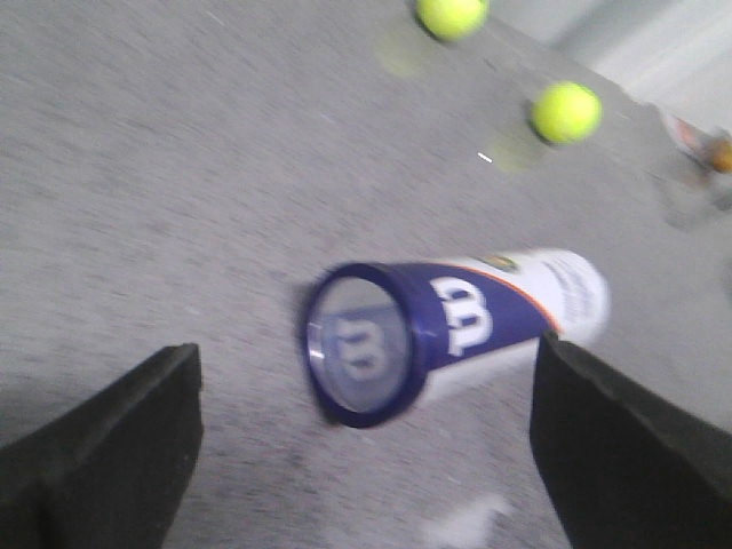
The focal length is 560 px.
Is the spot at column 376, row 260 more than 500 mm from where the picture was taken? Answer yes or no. No
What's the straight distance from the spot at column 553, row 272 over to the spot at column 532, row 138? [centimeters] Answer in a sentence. Measured point to point, the spot at column 553, row 272 and the spot at column 532, row 138 are 32.3 cm apart.
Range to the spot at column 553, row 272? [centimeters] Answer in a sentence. The z-distance from the camera to the spot at column 553, row 272 is 33.4 cm.
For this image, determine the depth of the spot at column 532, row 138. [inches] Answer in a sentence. The spot at column 532, row 138 has a depth from the camera of 24.4 in.
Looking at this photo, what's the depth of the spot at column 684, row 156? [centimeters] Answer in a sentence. Measured from the camera, the spot at column 684, row 156 is 106.0 cm away.
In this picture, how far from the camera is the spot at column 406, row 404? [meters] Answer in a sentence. Along the camera's viewing axis, the spot at column 406, row 404 is 0.229 m out.
